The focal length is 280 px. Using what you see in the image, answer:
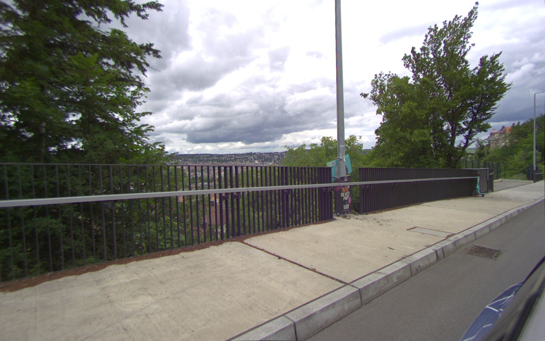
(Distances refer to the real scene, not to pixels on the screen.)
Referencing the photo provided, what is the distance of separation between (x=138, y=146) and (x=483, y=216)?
387 inches

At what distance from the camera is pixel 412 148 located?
49.5 feet

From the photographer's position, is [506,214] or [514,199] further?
[514,199]

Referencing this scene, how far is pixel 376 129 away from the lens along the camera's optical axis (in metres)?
16.4

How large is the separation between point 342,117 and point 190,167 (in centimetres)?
460

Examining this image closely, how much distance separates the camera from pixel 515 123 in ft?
208

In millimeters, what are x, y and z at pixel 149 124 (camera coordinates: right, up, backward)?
(-3655, 1264, -8615)

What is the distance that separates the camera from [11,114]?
551cm

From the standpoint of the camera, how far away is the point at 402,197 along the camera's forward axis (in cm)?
968

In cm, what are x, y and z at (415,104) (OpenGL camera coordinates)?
(690, 285, -1328)

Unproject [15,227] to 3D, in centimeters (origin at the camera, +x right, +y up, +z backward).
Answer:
(-452, -103, -503)

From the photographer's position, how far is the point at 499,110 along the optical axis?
44.7ft

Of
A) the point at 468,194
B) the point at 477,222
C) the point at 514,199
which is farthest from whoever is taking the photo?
the point at 468,194

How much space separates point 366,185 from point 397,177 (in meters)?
2.06

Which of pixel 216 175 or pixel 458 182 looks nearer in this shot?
pixel 216 175

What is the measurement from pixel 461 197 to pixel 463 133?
360 cm

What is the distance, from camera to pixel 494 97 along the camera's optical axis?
1385 centimetres

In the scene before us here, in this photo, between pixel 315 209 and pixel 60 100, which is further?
pixel 60 100

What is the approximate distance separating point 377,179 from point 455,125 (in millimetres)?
9668

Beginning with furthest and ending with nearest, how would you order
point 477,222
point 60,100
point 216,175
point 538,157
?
point 538,157 → point 60,100 → point 477,222 → point 216,175

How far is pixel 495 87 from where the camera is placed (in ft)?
42.8

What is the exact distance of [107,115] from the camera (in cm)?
892

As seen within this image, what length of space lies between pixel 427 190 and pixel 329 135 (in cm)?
2594
